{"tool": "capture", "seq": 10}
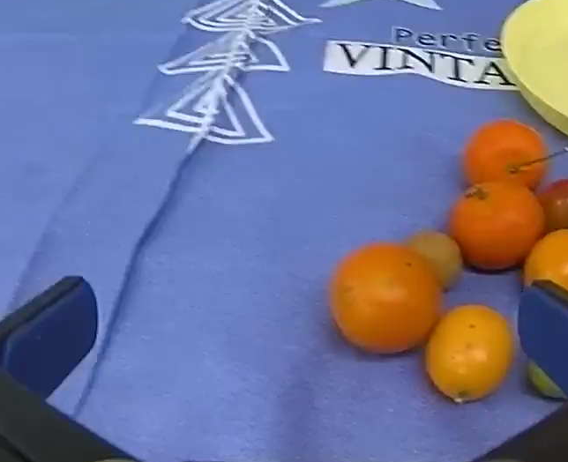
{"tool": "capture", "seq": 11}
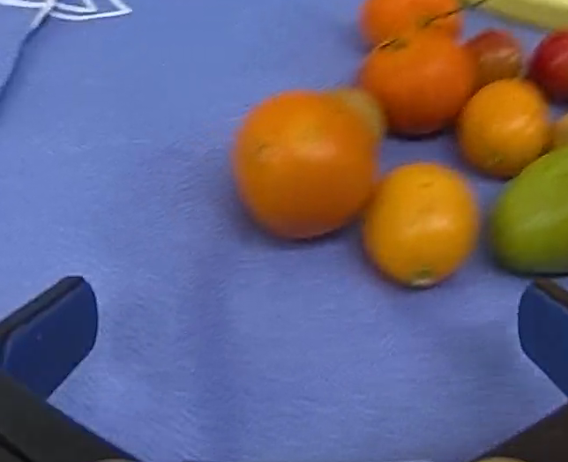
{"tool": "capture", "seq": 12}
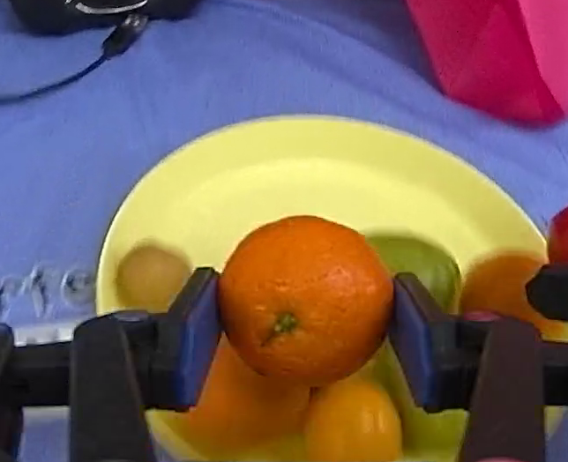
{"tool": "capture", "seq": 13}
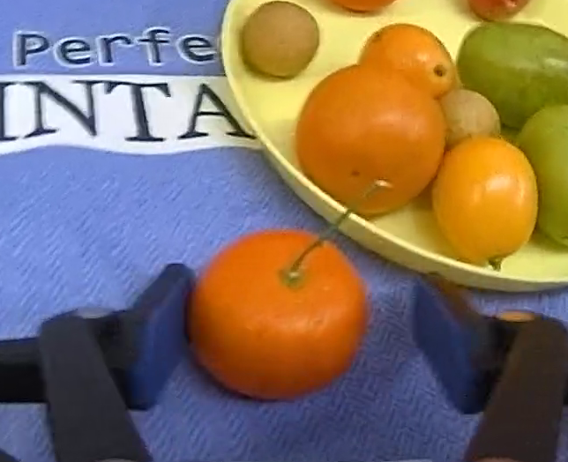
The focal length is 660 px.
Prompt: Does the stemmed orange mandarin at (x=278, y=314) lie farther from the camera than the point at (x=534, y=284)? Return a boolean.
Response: false

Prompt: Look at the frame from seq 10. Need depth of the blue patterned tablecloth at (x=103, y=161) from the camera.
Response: 13.5in

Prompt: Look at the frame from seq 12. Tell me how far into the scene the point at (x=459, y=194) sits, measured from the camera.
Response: 11.7in

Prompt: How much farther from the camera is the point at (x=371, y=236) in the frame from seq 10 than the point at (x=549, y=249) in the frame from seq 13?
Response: 4.1in

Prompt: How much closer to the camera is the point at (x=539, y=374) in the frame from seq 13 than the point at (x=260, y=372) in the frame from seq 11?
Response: 3.3in

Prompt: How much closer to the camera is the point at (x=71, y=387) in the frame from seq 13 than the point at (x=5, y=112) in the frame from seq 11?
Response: 5.6in

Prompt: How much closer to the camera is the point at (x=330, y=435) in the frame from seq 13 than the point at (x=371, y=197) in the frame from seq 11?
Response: 1.6in

